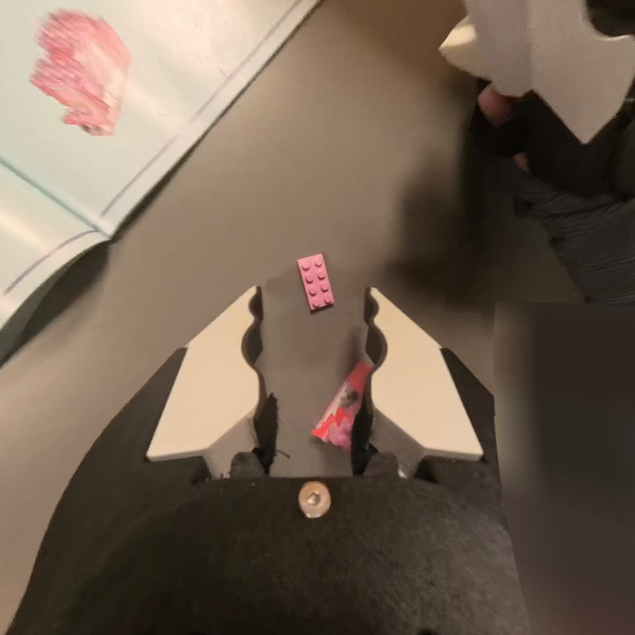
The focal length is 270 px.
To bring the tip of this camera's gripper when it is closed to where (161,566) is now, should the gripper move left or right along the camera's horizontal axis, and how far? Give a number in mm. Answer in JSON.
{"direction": "left", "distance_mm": 25}

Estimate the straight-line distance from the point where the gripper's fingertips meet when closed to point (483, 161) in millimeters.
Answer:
166

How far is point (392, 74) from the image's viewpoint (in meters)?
0.166

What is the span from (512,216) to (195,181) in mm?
236

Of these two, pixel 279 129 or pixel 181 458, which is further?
pixel 279 129

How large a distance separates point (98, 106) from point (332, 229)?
0.126 metres

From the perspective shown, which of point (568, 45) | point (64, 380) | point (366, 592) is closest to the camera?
point (366, 592)

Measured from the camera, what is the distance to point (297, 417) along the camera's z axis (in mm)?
181

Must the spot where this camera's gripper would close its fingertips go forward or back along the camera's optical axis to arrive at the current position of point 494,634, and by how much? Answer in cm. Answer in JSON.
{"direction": "back", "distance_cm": 11.5}

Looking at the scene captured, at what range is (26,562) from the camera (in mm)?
141

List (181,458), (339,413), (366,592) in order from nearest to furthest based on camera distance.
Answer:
(366,592) < (181,458) < (339,413)

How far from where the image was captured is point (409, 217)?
0.611ft

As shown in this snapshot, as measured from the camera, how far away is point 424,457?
2.44 inches

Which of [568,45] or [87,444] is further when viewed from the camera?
[87,444]

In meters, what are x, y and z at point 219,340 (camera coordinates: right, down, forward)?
(-0.035, 0.008, 0.095)

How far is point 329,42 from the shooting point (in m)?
0.151

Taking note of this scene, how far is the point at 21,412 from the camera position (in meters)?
0.132

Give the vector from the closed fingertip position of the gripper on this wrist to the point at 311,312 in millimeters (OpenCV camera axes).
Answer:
(-4, 12, 21)

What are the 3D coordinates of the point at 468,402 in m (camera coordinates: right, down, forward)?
(0.042, 0.023, 0.074)

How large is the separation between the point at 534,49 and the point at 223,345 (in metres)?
0.140

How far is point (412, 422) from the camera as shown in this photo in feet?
0.224

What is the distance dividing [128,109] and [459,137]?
20.2 cm

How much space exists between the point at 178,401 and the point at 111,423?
1.6 centimetres

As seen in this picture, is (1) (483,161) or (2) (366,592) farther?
(1) (483,161)

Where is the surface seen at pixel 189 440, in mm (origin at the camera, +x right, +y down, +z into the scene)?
(-31, 30, 64)

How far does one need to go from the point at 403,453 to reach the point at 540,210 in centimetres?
20.4

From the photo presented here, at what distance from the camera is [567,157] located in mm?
112
